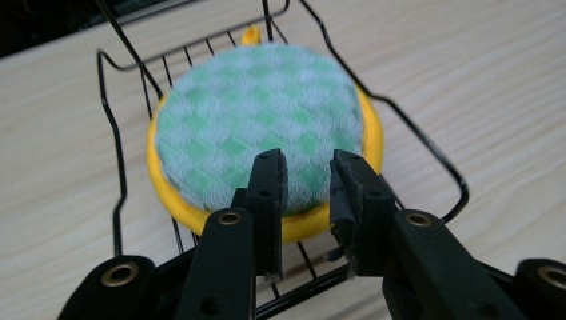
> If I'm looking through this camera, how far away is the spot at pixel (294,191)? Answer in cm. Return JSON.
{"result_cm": 10.9}
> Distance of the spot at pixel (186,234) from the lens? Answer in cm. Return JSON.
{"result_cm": 18.0}
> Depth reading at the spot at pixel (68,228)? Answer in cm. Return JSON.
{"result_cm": 19.1}
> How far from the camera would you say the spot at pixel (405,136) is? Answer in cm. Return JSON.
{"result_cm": 19.7}
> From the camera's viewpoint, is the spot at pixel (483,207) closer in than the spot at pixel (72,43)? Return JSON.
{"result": true}
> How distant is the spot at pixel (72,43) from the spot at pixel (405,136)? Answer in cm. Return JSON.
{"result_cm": 33.8}
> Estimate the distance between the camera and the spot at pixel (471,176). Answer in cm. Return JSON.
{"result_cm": 17.7}
